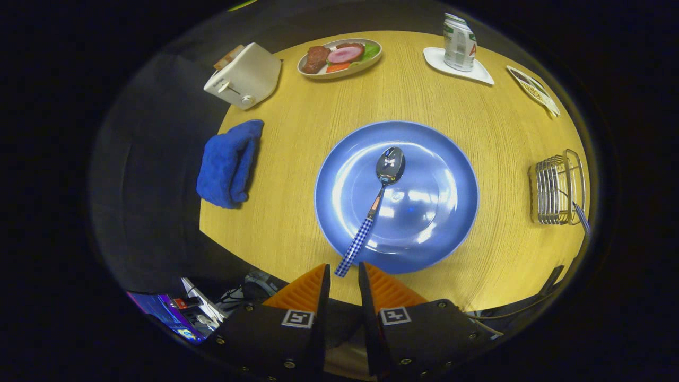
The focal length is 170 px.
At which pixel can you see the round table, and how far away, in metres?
[297,175], 0.284 metres

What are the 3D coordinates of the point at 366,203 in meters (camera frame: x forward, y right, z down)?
(0.228, 0.030, 0.009)

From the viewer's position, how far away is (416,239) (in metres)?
0.200

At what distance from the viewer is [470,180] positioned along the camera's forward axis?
0.550ft

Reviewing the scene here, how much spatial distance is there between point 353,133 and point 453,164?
0.141 m

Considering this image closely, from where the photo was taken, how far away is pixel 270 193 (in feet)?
0.990

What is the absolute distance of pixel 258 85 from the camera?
0.291m

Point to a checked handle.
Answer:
(582, 217)

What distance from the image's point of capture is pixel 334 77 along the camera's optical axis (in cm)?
26.8

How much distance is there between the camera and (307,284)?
0.106 meters

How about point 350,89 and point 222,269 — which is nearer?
point 350,89

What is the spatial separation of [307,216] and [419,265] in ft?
0.598

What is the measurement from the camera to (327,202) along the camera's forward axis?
236mm

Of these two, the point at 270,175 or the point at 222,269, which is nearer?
the point at 270,175

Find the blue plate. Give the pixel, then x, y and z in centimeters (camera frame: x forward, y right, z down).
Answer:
(451,159), at (18.7, 13.8, -5.7)

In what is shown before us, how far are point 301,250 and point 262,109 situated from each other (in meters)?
0.390

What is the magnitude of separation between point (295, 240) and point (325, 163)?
149 millimetres

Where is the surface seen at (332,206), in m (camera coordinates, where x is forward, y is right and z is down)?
(0.238, -0.015, 0.013)

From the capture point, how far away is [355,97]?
0.853 ft

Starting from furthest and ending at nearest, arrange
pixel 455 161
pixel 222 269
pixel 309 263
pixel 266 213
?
pixel 222 269, pixel 266 213, pixel 309 263, pixel 455 161
